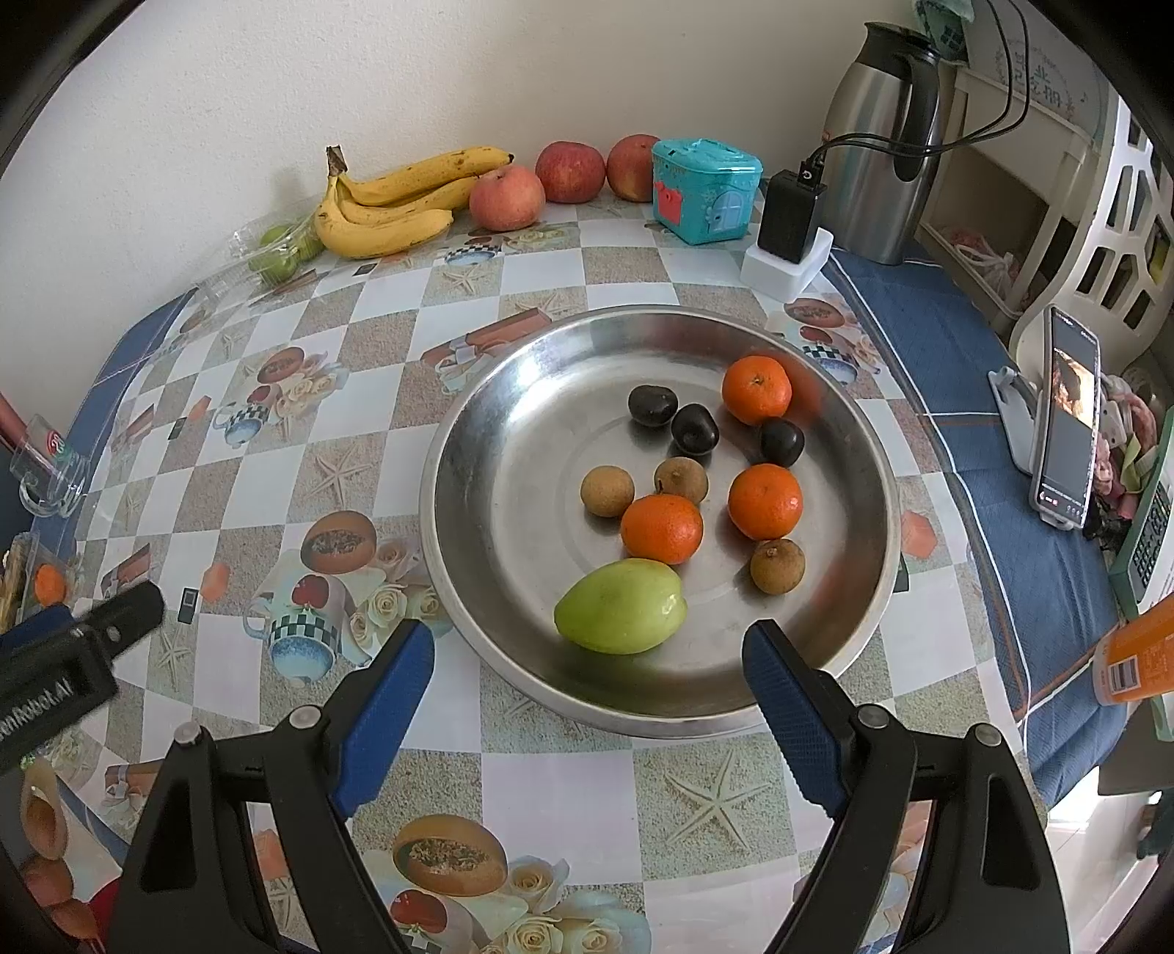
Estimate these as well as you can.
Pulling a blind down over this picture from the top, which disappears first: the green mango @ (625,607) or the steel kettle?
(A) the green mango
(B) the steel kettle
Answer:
(B)
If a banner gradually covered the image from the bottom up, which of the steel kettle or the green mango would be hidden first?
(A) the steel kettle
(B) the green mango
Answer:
(B)
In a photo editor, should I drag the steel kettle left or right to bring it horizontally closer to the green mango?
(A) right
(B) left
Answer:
(B)
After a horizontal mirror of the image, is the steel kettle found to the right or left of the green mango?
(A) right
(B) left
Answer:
(B)
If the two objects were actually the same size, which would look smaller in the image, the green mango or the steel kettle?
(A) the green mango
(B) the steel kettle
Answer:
(B)
